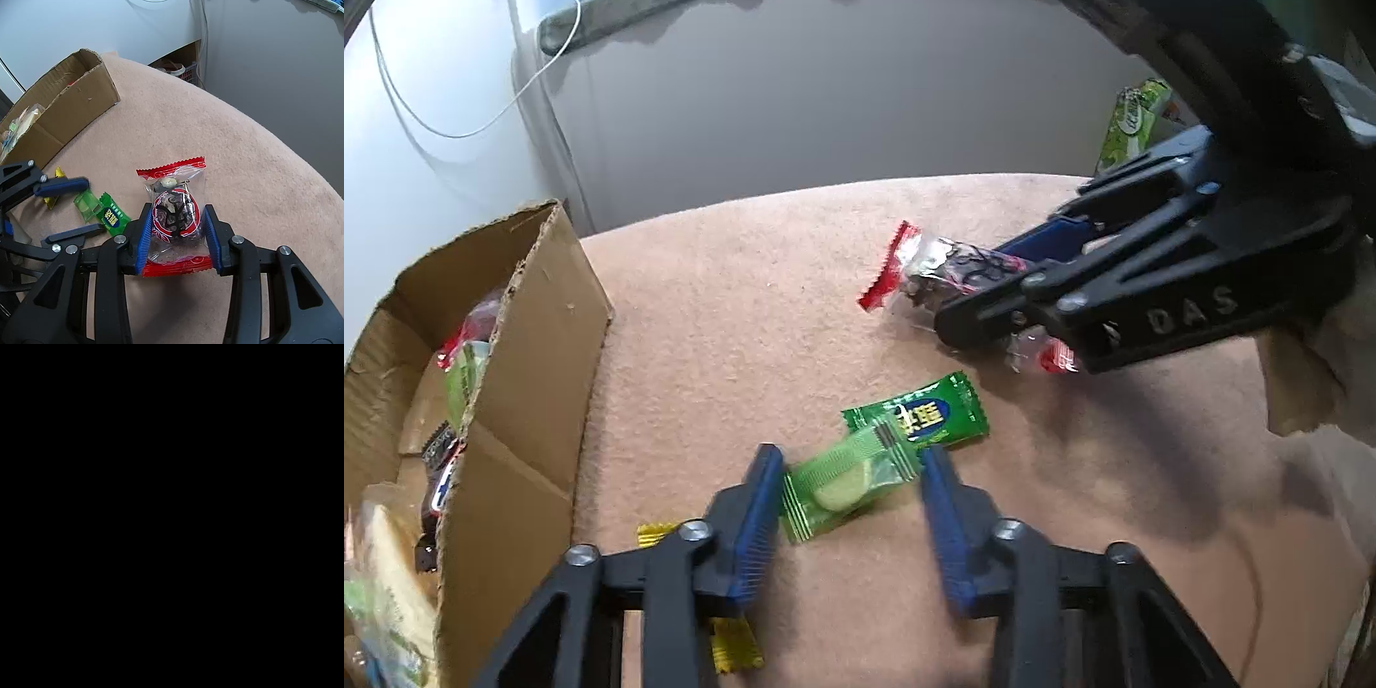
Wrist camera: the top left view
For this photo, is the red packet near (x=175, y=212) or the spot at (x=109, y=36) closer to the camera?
the red packet near (x=175, y=212)

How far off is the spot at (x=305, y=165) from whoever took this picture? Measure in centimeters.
about 12.3 cm

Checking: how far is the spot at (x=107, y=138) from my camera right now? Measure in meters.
about 0.175 m

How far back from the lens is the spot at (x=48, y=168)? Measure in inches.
about 6.9 in

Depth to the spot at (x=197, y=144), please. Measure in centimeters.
about 15.1 cm

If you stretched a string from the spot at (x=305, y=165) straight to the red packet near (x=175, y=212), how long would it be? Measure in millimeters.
about 137 mm

